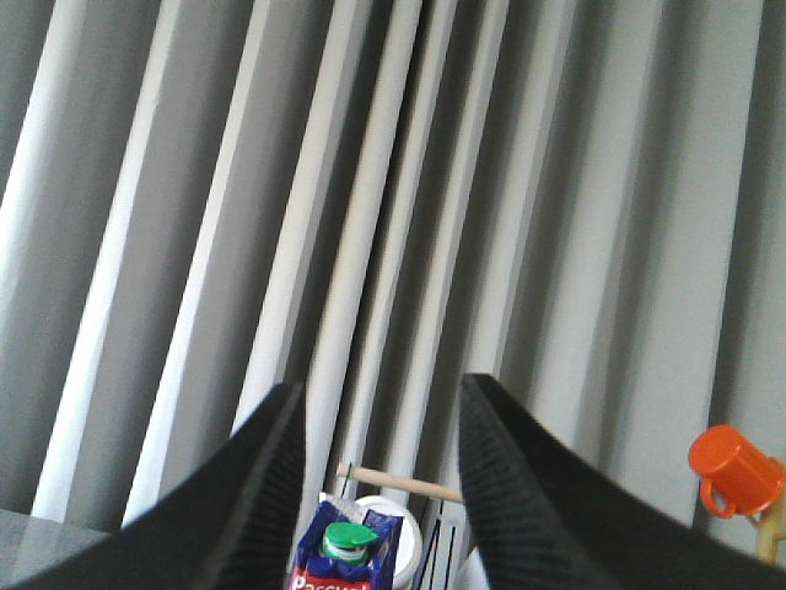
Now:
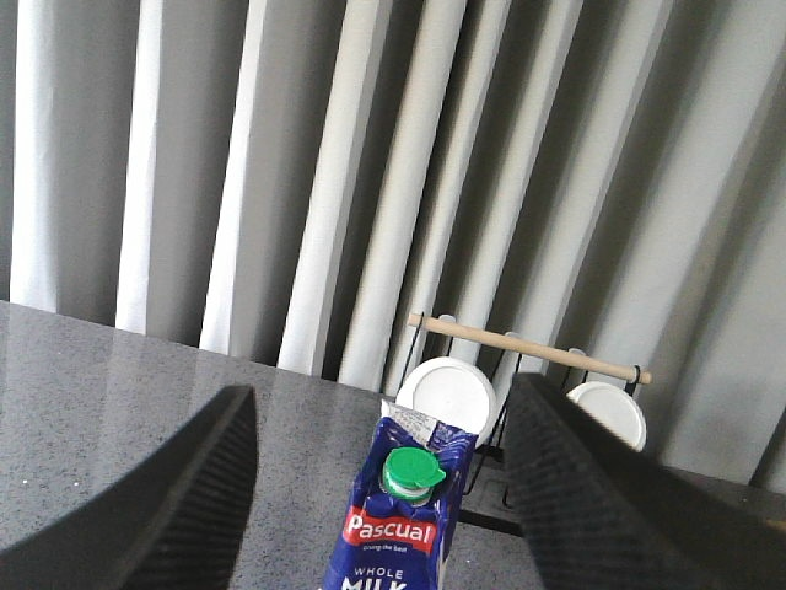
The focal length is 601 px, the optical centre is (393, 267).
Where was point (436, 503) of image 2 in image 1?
[370, 563]
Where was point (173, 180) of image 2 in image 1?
[119, 359]
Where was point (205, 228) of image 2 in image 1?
[141, 408]
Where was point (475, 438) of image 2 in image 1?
[403, 519]
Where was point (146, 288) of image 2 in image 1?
[74, 469]
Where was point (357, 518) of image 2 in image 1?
[301, 578]
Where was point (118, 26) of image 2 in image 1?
[88, 231]
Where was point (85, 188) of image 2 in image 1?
[28, 371]
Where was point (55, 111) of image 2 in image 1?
[17, 298]
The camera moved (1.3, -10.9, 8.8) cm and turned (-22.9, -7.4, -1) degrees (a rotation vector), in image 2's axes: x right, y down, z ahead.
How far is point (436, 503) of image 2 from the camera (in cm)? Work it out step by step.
Same point in image 1: (370, 563)
Lens distortion: small
Corrected for the turn = (370, 563) rotated by (22.9, 7.4, 1) degrees = (444, 302)
Disparity in y = 302 − 503 = -201 px
Pixels from centre = 302 − 267 = 35 px
Depth = (focal length × move down − pixels from centre × move ahead) ÷ disparity = (601 × (-10.9) − 35 × 8.8) ÷ (-201) = (-6550.9 − 308) ÷ (-201) = -6858.9 ÷ (-201) = 34.1 cm
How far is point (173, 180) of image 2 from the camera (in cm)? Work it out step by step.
Same point in image 1: (119, 359)
Lens distortion: small
Corrected for the turn = (119, 359) rotated by (22.9, 7.4, 1) degrees = (205, 112)
Disparity in y = 112 − 180 = -68 px
Pixels from centre = 112 − 267 = -155 px
Depth = (focal length × move down − pixels from centre × move ahead) ÷ disparity = (601 × (-10.9) − (-155) × 8.8) ÷ (-68) = (-6550.9 − (-1364)) ÷ (-68) = -5186.9 ÷ (-68) = 76.3 cm
